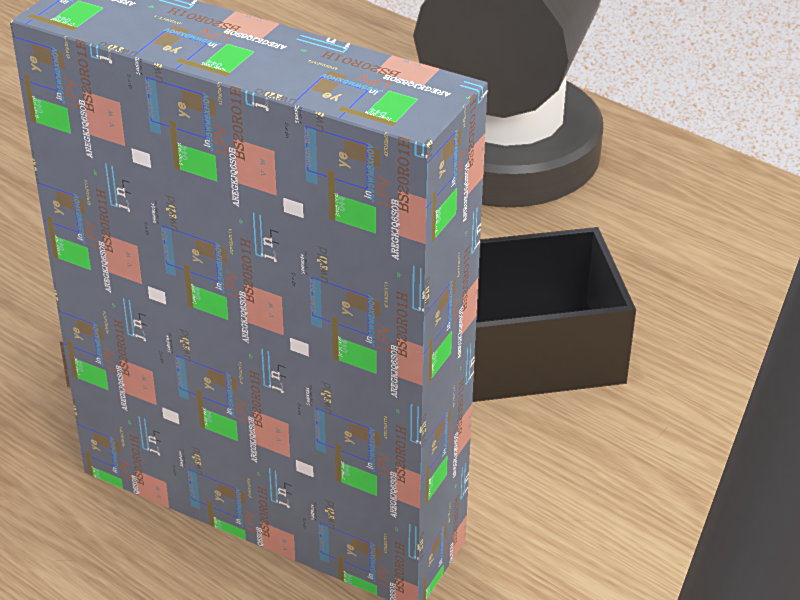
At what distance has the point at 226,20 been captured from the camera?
72.9cm

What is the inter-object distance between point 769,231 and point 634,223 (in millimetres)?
91

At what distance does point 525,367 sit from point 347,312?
9.56 inches

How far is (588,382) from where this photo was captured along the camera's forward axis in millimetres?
967

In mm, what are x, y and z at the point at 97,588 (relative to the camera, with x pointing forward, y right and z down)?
(847, -159, 152)

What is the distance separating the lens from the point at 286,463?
817 mm

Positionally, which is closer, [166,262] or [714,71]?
[166,262]

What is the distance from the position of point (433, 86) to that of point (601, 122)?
47.0 cm

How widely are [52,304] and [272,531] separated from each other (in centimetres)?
26.0

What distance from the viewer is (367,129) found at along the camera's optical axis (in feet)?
2.172

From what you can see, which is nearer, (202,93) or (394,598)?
(202,93)

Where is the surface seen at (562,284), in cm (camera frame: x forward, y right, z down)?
(101.8, 10.3, -1.0)

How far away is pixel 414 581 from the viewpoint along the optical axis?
0.822 m

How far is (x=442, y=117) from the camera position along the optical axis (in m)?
0.668

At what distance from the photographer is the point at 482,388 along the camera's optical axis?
37.59 inches

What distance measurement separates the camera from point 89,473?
91.0cm

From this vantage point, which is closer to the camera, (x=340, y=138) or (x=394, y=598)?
(x=340, y=138)
